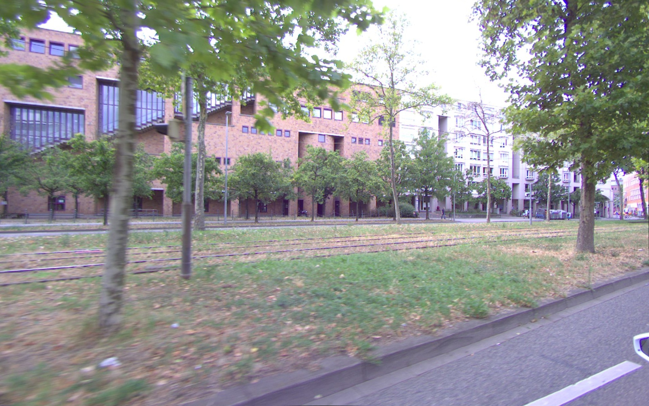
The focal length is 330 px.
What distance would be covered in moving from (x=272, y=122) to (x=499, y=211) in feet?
223

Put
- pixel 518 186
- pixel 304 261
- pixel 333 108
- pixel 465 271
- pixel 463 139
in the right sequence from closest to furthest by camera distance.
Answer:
pixel 333 108 → pixel 465 271 → pixel 304 261 → pixel 463 139 → pixel 518 186

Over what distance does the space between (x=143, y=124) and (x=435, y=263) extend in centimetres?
4556

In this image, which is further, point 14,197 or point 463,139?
point 463,139

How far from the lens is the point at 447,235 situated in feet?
49.2

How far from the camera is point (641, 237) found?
14.0 m

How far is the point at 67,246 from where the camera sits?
10119 millimetres

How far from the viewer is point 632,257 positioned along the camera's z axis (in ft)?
27.7

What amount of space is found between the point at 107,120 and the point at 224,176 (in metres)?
24.7

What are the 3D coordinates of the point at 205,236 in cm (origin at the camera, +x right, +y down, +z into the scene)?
(-477, 116, 1307)

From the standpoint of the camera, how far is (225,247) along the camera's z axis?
10.1m

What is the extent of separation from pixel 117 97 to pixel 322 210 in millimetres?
42191

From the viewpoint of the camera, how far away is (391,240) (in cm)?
1263

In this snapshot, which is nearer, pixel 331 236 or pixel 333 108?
pixel 333 108

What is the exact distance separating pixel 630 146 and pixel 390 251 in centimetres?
708

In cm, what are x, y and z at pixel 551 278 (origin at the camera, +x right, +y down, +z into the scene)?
(390, 122, 579)

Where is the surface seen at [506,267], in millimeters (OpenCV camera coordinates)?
(3519, 1166, 6532)

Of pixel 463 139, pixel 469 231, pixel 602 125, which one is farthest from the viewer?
pixel 463 139

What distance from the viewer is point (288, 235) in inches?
556

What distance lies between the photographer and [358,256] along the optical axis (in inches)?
317

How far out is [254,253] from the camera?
887 cm

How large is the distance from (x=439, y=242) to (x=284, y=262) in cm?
687

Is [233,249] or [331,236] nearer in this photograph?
[233,249]
